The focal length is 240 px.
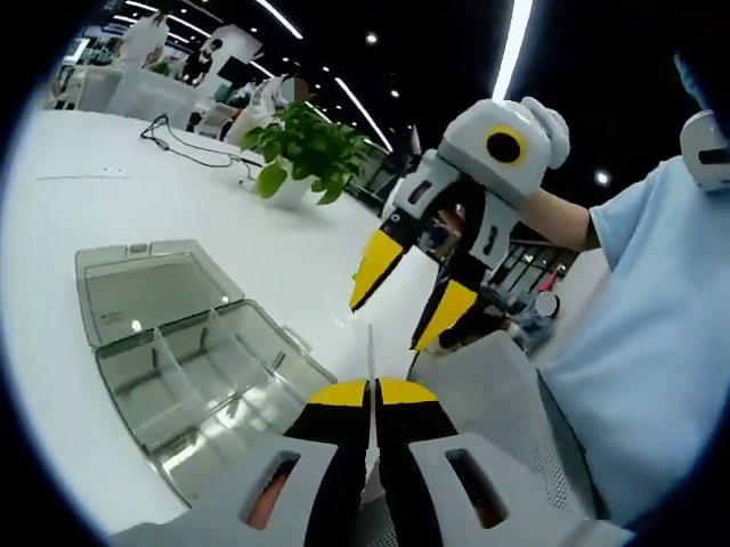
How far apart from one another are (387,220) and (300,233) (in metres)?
0.455

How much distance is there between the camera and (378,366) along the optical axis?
1.052 ft

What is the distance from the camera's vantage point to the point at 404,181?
159mm

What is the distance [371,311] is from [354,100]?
5392mm

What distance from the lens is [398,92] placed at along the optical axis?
3.605 m

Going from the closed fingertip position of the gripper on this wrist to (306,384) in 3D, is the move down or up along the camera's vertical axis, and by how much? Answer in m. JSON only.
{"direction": "down", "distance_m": 0.041}

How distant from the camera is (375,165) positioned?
4.816 meters

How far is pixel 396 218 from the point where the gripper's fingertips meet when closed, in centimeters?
9.9

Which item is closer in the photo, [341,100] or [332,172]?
[332,172]

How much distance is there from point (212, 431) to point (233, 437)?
1.7 cm

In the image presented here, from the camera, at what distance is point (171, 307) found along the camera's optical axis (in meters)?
0.151

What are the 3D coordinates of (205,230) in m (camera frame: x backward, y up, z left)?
(-0.313, 0.066, 0.262)

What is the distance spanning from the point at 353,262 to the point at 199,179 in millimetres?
451

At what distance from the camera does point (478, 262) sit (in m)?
0.143

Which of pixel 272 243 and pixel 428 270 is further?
pixel 428 270

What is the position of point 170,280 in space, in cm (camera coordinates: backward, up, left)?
(-17.1, -0.8, 19.1)

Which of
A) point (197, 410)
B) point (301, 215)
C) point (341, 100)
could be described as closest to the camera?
point (197, 410)

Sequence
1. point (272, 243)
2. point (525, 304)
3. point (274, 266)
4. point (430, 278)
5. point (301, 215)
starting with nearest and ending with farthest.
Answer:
1. point (274, 266)
2. point (272, 243)
3. point (301, 215)
4. point (430, 278)
5. point (525, 304)

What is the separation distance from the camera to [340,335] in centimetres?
33.2

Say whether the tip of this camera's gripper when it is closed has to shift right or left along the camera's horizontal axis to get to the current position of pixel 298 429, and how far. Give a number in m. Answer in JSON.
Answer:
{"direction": "left", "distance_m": 0.027}

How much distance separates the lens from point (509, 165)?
0.127 meters

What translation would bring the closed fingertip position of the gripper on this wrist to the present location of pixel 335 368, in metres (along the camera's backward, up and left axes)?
(-0.153, -0.057, 0.045)

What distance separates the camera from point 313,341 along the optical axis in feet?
0.934

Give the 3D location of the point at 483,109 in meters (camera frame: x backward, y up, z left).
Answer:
(-0.109, 0.098, -0.067)

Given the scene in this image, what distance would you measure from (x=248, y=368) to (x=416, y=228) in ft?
0.621

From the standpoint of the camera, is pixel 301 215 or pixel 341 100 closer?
pixel 301 215

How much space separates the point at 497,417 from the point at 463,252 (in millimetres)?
200
